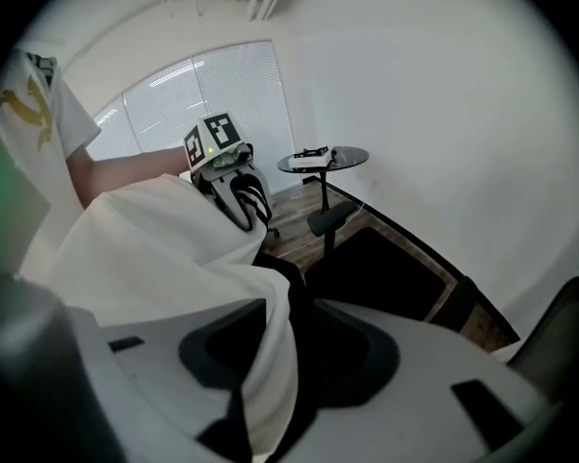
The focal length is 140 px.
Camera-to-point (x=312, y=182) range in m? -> 2.50 m
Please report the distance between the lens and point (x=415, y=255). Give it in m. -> 1.06 m
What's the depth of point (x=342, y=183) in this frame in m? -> 1.85 m
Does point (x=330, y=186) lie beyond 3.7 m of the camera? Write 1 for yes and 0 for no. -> 0
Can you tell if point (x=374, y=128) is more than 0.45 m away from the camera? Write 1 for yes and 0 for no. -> 1
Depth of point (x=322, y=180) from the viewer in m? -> 1.35 m
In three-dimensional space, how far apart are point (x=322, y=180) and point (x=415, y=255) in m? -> 1.12 m
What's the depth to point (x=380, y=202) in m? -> 1.37 m
